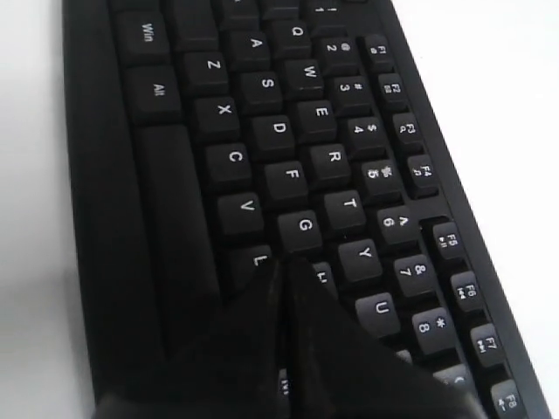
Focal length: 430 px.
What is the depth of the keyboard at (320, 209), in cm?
16.1
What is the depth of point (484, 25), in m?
0.25
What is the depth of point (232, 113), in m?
0.16
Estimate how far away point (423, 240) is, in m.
0.17
